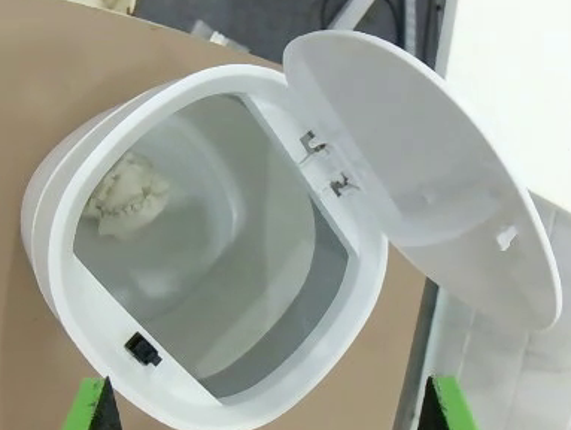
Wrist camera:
- Determine the distance from the point at (243, 338) to the point at (388, 87). (Unit: mm) Number only.
= 178
- What's the distance between the crumpled white wad located at (136, 197) and the point at (497, 423) (mm)? Number only.
= 1429
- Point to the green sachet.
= no green sachet in view
- Estimate how far from the lens the open white bin located at (200, 275) is. (Unit: mm) Number only.
= 337
